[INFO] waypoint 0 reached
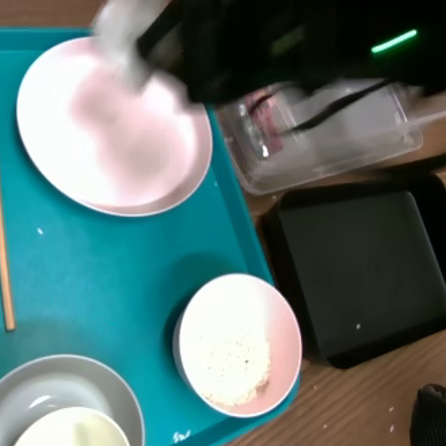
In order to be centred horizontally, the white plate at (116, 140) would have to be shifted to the right.
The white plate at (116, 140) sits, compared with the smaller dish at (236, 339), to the left in the photo.
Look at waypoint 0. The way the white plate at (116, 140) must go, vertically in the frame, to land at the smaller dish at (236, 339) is down.
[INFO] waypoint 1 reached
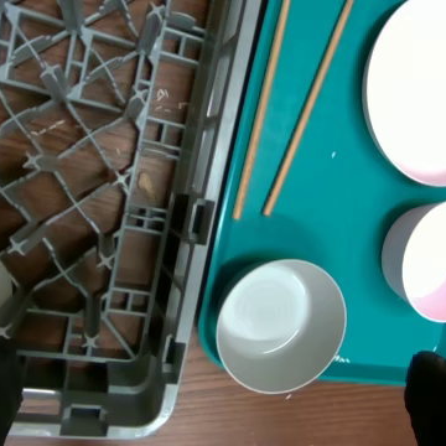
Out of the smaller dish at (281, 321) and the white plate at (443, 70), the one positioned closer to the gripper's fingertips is the smaller dish.
